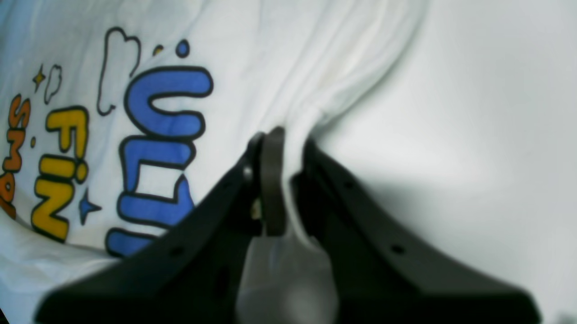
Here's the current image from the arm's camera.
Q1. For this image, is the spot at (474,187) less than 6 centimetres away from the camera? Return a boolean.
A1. False

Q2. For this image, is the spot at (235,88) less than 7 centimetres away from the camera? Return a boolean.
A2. False

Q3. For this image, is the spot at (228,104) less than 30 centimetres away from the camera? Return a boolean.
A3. True

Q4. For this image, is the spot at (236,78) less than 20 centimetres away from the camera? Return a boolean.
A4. True

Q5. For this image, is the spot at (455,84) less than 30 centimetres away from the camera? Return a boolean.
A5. True

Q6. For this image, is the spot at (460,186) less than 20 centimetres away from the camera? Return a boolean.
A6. True

